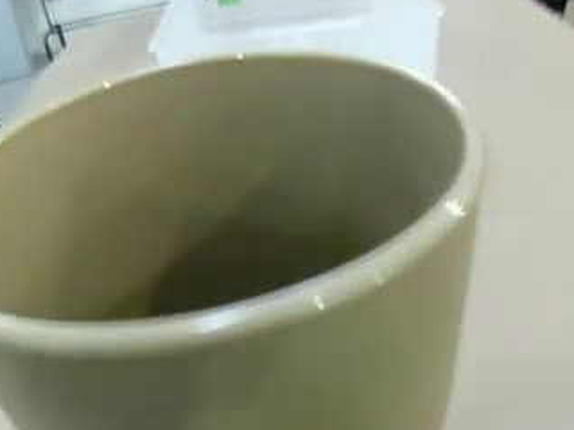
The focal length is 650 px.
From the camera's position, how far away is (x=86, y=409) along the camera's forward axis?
0.072 meters

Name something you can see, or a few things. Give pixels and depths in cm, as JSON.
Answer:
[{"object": "cup", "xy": [230, 405], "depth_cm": 7.2}]

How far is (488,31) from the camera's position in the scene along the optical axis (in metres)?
0.630

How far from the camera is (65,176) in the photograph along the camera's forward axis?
12.8cm

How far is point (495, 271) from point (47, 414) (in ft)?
0.882

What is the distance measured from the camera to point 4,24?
3.428 m

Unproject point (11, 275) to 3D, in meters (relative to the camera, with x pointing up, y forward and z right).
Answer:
(-0.010, 0.113, -0.051)

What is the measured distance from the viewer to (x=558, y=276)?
300mm

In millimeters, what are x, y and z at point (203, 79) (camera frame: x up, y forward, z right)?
(29, 137, -17)

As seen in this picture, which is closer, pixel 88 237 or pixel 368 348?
pixel 368 348

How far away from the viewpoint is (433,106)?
0.363 feet

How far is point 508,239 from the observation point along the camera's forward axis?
12.98 inches

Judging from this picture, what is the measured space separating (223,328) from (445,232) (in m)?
0.030

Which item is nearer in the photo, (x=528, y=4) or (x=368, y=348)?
(x=368, y=348)

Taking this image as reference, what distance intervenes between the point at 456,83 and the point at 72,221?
44.2cm

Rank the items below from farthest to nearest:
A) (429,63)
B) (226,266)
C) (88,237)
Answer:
1. (429,63)
2. (226,266)
3. (88,237)

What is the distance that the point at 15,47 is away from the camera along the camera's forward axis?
11.514 ft

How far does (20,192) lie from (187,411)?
0.219 feet
